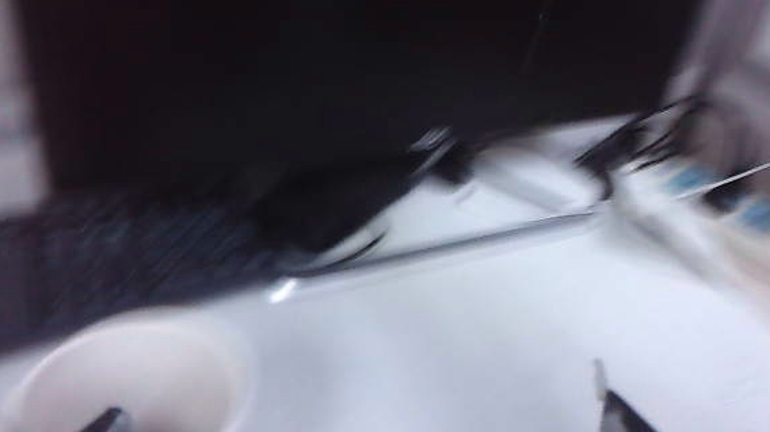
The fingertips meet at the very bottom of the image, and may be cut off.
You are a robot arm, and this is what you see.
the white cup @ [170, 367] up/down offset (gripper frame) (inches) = 5.2 down
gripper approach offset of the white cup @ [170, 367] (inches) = 5.4
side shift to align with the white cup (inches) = 4.1 to the left
